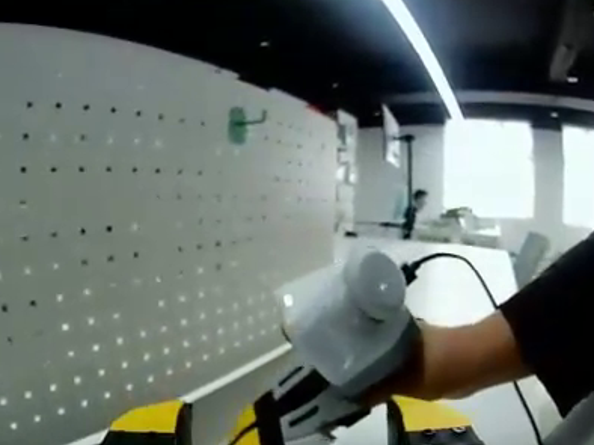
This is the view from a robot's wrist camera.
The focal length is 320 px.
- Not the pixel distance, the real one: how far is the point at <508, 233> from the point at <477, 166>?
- about 1.15 m
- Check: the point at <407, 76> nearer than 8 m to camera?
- yes
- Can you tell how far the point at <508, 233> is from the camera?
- about 4.14 m
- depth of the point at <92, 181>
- about 0.23 m
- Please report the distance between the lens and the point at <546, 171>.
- about 3.89 m
